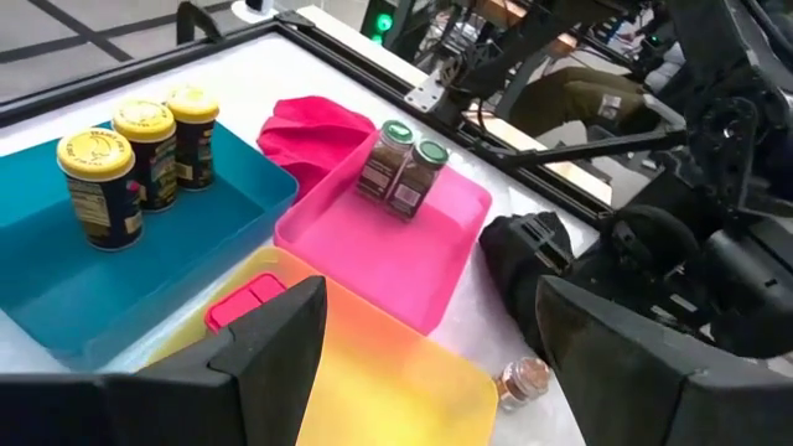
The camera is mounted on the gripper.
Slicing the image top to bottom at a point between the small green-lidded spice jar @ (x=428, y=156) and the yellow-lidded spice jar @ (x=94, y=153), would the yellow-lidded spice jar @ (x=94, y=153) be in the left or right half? left
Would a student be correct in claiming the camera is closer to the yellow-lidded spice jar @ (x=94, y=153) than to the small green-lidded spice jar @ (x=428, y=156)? yes
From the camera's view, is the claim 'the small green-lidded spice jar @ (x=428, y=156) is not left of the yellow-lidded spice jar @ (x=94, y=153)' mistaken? no
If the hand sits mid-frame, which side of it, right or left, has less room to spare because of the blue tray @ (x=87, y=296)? left
